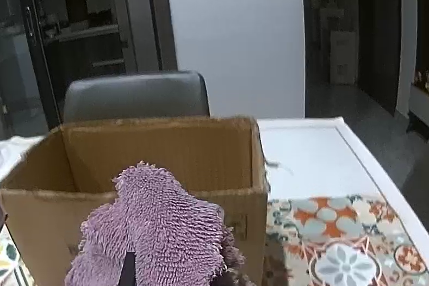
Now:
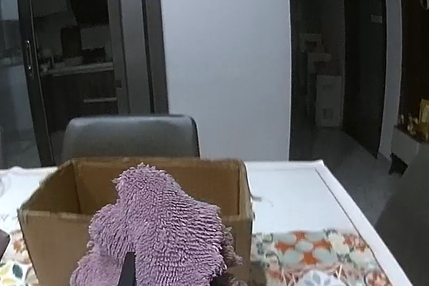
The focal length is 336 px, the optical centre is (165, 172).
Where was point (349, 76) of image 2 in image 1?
[364, 32]
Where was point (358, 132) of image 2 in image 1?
[374, 89]
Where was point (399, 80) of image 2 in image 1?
[415, 37]
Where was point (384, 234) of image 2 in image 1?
[413, 202]
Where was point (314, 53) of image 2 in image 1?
[327, 8]
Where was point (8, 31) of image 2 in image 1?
[10, 0]
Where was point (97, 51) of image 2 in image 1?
[103, 14]
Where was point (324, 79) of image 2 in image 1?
[338, 34]
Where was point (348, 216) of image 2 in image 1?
[374, 181]
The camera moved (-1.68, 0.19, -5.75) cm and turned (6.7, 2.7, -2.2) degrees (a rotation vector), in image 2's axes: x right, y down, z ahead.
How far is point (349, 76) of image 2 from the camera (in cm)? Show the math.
Match in image 1: (364, 32)
Lens distortion: too large to triangulate
Depth by eye ≈ 301.8 cm
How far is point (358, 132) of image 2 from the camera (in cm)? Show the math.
Match in image 1: (374, 89)
Lens distortion: too large to triangulate
Depth by eye ≈ 294.6 cm
